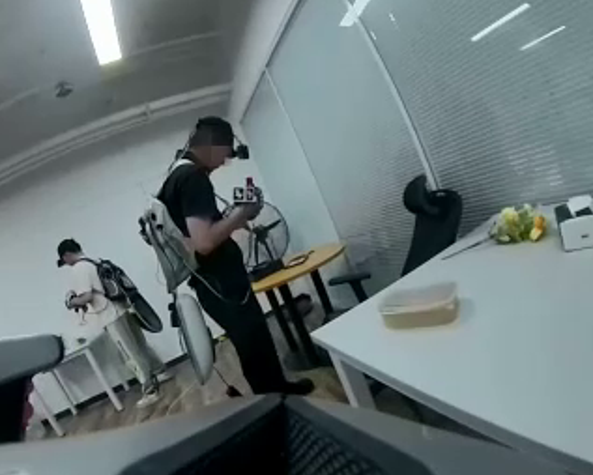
Question: Depth of the point at (292, 292) from the viewer?
Answer: 11 feet

Question: What is the distance between the point at (105, 187) and the point at (401, 201), measured point to point?
Answer: 10 feet

Question: Estimate the camera's range to the point at (193, 62).
Answer: 10 feet

Question: depth of the point at (57, 219)
Answer: 8 feet

Question: Give the depth of the point at (287, 60) relative to the camera.
Answer: 6 feet

Question: Can you tell how far the point at (101, 223) is from the camera?
Answer: 9 feet

Question: At what distance from the camera does the point at (105, 187) appear?
Answer: 9 feet

